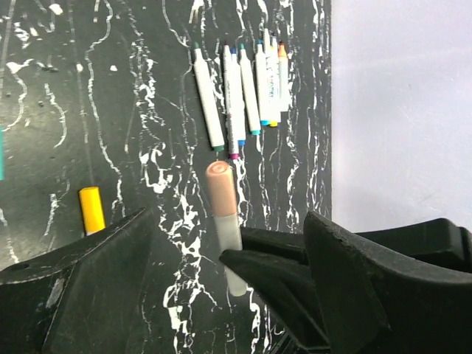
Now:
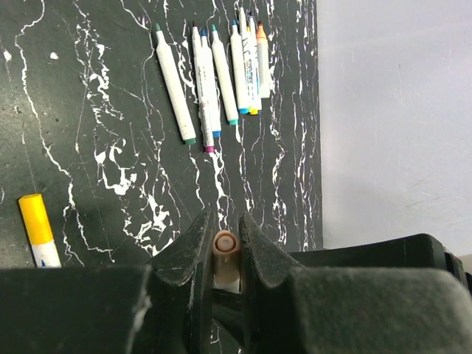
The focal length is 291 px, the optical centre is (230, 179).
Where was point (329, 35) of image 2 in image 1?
[342, 54]
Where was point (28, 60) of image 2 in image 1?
[95, 71]
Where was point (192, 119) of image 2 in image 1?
[221, 128]
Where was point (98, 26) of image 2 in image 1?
[149, 44]
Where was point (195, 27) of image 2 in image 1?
[226, 46]
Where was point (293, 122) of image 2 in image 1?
[308, 135]
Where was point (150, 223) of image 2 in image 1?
[181, 221]
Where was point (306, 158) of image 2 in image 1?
[318, 171]
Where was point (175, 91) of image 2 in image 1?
[208, 102]
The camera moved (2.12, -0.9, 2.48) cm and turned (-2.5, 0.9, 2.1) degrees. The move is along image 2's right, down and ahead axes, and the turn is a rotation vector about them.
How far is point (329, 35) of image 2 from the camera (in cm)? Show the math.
Match in image 1: (342, 54)
Lens distortion: small
With the camera's turn undone = (342, 54) rotated by (2.5, -0.9, -2.1) degrees = (334, 35)
Disparity in x = 334 - 329 = 5 px, too small to triangulate
Estimated depth ≈ 63.6 cm
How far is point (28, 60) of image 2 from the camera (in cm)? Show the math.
Match in image 1: (95, 71)
Lens distortion: small
With the camera's turn undone = (95, 71) rotated by (2.5, -0.9, -2.1) degrees = (83, 61)
Disparity in x = 83 - 28 = 55 px
Pixels from centre = 83 - 230 = -147 px
Depth = (focal length * move right - pixels from centre * move ahead) / disparity = (291 * 2.12 - (-147) * 2.48) / 55 = (616.92 - (-364.56)) / 55 = 981.48 / 55 = 17.8 cm
